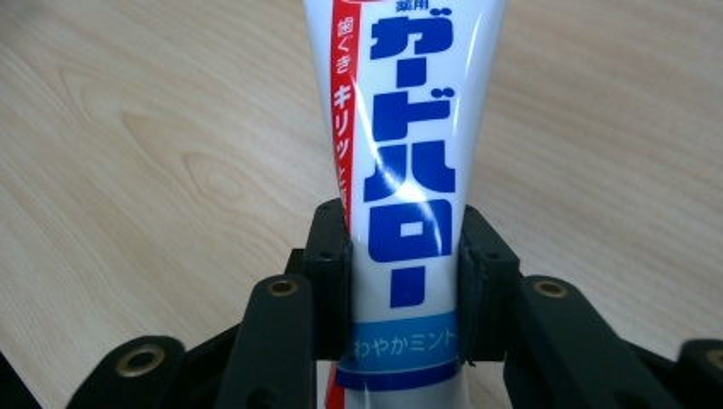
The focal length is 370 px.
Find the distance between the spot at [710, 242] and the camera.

14.7 centimeters

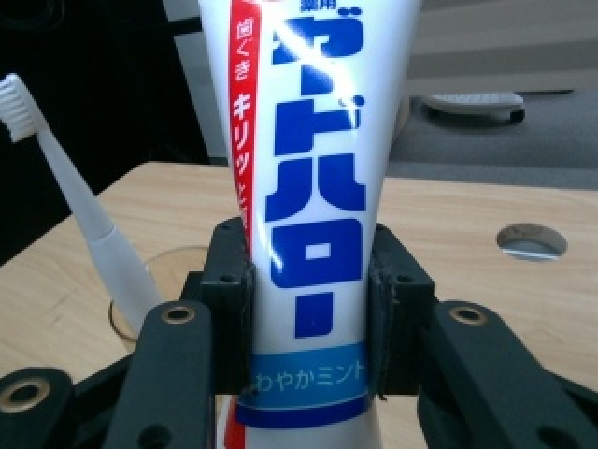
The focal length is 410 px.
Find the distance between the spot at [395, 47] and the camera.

8.1 centimeters

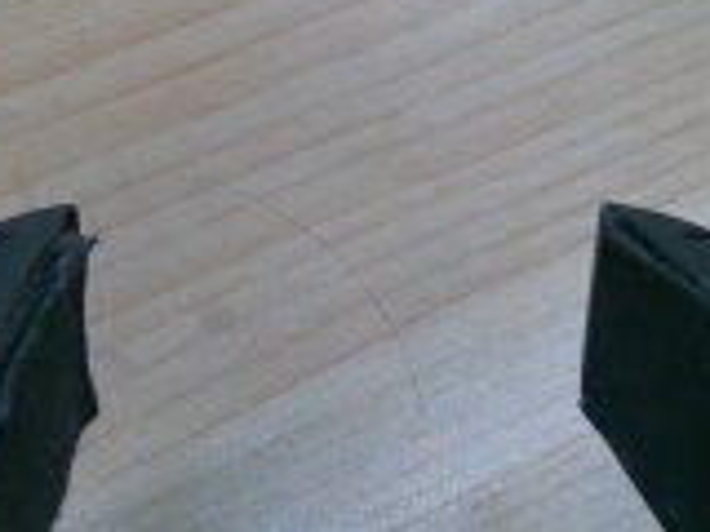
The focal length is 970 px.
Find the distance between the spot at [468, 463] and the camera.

13.8 centimeters

